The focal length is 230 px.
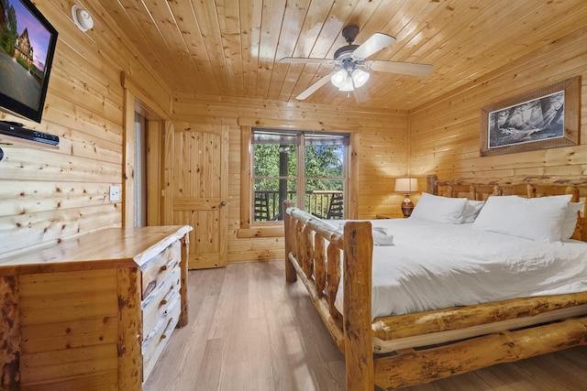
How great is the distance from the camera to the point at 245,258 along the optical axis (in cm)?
361

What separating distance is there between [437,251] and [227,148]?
115 inches

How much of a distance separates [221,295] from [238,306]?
34 cm

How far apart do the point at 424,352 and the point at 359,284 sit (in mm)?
588

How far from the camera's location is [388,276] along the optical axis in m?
1.21

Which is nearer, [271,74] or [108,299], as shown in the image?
[108,299]

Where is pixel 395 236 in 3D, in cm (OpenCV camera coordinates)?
(91, 37, 205)

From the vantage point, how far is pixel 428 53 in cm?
242

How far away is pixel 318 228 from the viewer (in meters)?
1.62

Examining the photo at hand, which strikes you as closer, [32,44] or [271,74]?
[32,44]

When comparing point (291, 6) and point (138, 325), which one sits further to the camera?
point (291, 6)

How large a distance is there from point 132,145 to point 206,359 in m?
1.97

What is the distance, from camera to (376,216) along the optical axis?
153 inches

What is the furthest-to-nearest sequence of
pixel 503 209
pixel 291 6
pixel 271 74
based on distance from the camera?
1. pixel 271 74
2. pixel 503 209
3. pixel 291 6

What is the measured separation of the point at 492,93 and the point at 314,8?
8.15ft

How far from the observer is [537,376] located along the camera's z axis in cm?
140

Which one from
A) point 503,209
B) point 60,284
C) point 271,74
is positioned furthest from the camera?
point 271,74

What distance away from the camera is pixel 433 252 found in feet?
4.91

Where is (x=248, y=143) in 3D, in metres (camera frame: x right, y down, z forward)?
(-0.71, -0.81, 3.58)

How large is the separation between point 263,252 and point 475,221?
2.77 m

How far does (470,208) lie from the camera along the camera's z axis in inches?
105

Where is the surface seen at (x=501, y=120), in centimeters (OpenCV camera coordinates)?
(243, -88, 269)

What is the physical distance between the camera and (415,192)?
3.99 m
